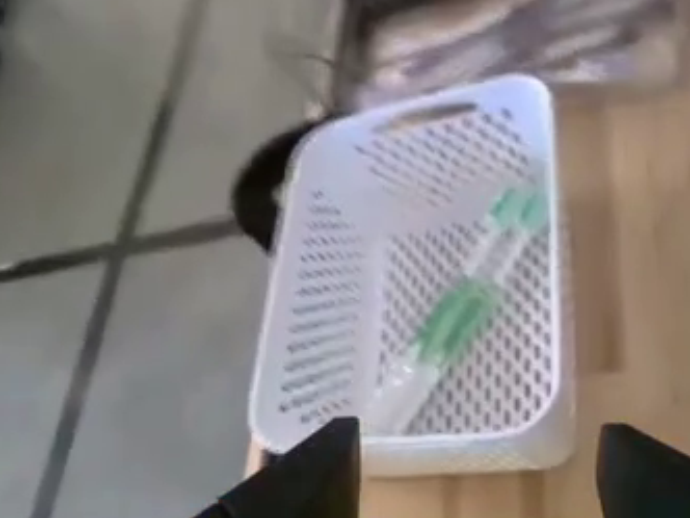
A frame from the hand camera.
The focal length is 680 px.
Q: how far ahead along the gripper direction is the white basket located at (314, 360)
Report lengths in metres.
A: About 0.244 metres along the axis.
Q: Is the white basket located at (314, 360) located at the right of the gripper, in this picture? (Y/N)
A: N.
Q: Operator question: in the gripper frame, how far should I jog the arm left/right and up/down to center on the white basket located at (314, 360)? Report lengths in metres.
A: Move the gripper 0.069 metres left and 0.077 metres down.
